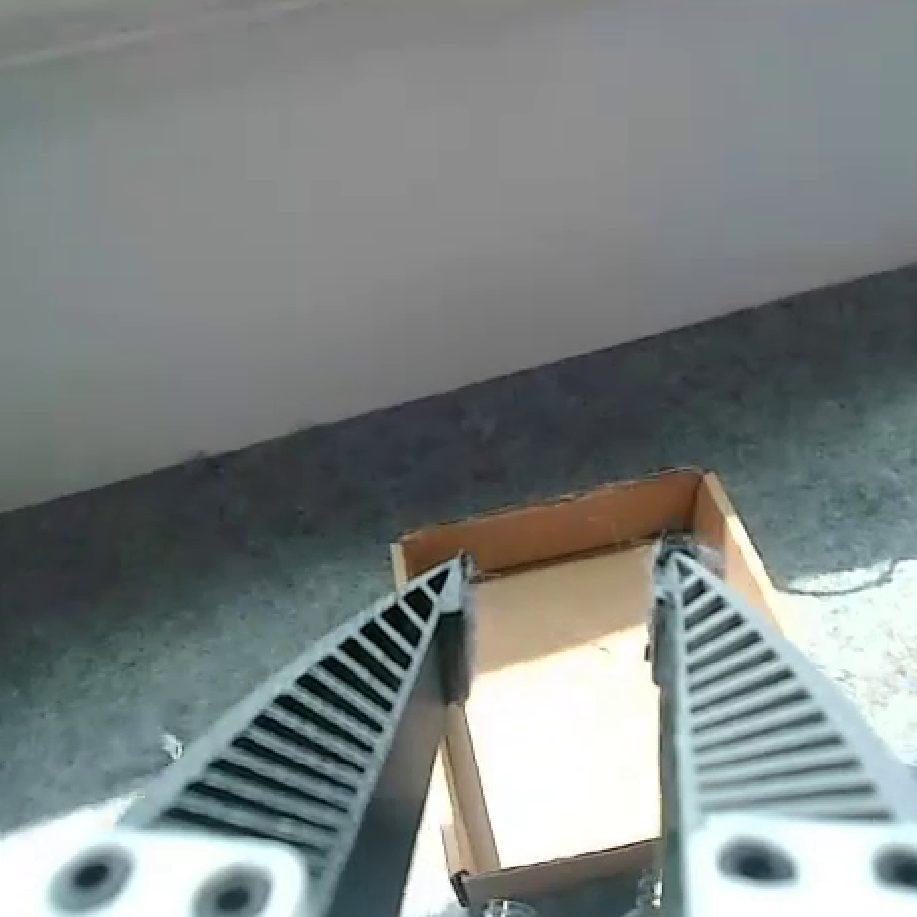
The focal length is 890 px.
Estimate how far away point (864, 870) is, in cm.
7.2
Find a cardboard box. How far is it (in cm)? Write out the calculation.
Location: (547, 781)
Opposite edges: (558, 499), (644, 867)
Apparent span = sqrt((644 - 558)**2 + (867 - 499)**2) = 378 px
Physical span ~ 16.1 cm
Depth = focal length * physical span / apparent span = 890 * 16.1 / 378 = 37.9 cm
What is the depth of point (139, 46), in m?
0.35
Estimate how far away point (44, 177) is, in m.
0.37
